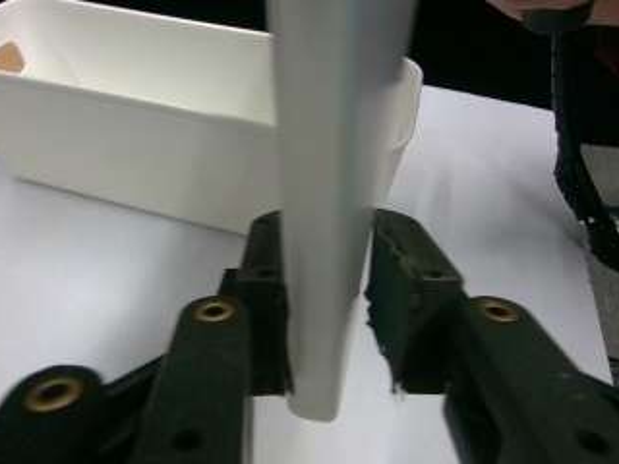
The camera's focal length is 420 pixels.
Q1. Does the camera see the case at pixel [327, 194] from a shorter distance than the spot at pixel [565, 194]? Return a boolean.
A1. True

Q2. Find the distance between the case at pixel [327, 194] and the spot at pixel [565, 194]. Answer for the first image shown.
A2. Roughly 11.9 in.

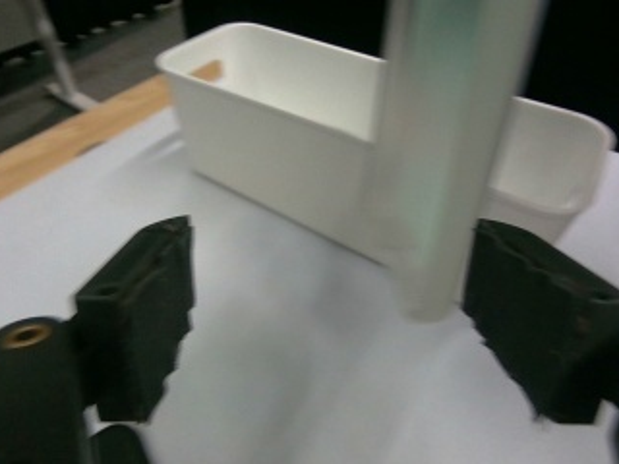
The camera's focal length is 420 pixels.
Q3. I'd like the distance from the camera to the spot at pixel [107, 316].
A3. Roughly 2.6 in.

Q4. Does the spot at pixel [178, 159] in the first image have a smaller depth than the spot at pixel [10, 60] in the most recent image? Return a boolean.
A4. True

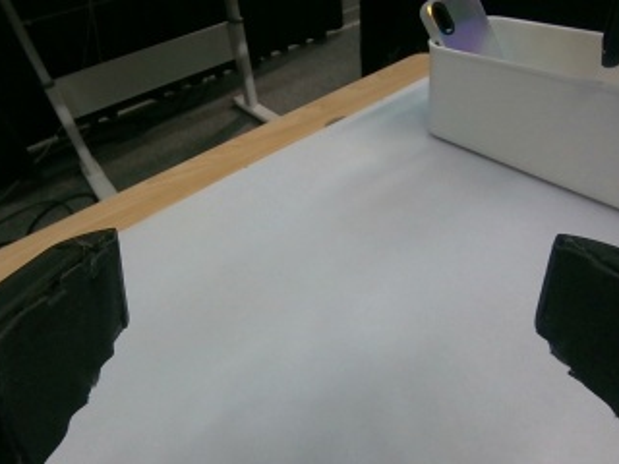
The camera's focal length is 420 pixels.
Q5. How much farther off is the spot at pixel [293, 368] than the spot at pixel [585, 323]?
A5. Roughly 6.9 in.

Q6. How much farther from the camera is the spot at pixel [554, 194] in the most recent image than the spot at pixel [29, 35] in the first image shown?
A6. 2.8 in.

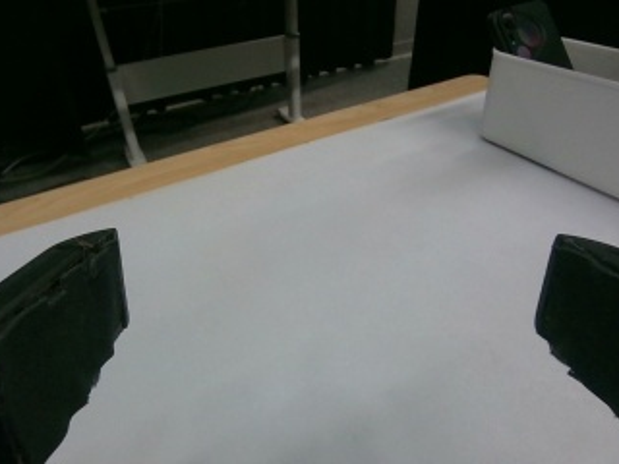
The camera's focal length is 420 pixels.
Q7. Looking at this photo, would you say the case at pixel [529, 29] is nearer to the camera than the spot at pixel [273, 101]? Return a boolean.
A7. True

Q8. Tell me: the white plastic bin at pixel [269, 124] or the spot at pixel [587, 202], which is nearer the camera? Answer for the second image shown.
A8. The spot at pixel [587, 202].

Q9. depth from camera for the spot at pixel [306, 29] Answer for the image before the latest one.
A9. Roughly 95.9 in.

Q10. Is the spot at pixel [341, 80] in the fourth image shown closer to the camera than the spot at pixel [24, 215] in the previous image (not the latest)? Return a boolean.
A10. False

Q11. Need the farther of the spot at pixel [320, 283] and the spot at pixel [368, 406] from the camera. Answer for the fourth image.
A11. The spot at pixel [320, 283].

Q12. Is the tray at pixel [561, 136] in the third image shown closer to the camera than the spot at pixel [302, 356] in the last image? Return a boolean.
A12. False

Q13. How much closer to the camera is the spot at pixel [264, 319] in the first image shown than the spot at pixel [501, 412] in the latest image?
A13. 5.7 in.

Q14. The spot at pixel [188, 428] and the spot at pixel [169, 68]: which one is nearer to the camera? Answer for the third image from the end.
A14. The spot at pixel [188, 428].

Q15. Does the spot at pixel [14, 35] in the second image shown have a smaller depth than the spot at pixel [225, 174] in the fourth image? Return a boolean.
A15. False

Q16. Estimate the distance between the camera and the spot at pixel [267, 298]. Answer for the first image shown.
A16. Roughly 3.1 in.

